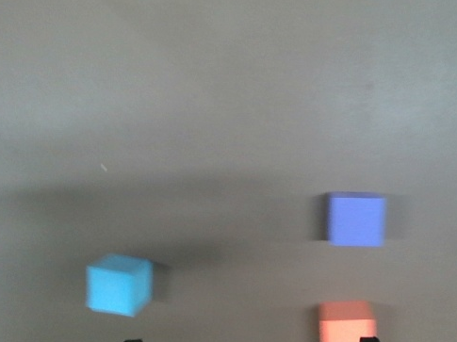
Input: Which way, left or right in the image, would the blue block @ 120,280 be shoved if the orange block @ 346,320 were pushed straight into it?
Output: left
Input: If the image is split into two equal columns numbered 0 and 1 from the right, which holds the orange block @ 346,320, column 0 or column 1?
Output: column 0
Input: To retreat from the blue block @ 120,280, should a gripper at the image's centre head left or right in the picture?
Output: right
